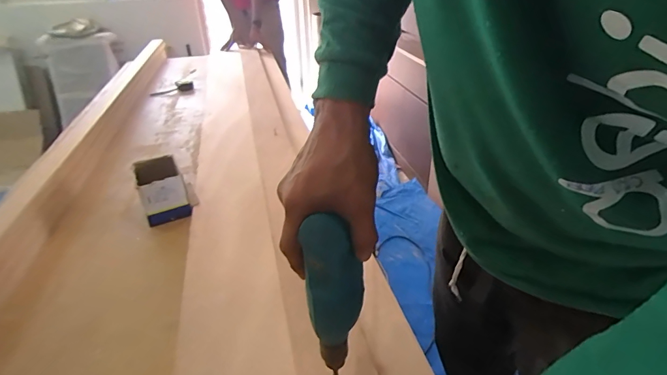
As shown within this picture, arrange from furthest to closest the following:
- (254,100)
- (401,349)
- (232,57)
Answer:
(232,57) > (254,100) > (401,349)

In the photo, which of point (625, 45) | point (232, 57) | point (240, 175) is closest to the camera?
point (625, 45)

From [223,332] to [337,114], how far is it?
1.404ft

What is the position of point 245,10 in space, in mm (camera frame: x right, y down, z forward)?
(-558, -1115, 2445)

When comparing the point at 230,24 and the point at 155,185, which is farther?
the point at 230,24

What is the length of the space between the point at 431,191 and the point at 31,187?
154.4 centimetres

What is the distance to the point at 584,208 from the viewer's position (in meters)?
0.241

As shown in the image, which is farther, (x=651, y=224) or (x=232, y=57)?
(x=232, y=57)

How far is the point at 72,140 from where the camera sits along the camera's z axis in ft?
3.461

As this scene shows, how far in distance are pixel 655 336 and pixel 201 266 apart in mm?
687

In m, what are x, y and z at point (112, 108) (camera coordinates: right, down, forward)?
(-0.748, -0.268, 1.311)

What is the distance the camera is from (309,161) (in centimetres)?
35.7

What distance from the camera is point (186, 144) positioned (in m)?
1.229

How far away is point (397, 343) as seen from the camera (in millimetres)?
582

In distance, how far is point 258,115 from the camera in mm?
1353

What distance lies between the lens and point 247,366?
22.25 inches

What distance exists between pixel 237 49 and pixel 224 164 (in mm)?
1544

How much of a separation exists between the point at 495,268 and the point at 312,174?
23.0cm

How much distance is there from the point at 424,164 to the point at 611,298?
164.5cm

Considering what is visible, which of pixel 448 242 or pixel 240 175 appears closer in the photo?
pixel 448 242

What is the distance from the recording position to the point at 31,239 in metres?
0.760

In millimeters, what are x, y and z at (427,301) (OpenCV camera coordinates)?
(356, 430, 1463)

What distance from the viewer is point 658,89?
0.514ft
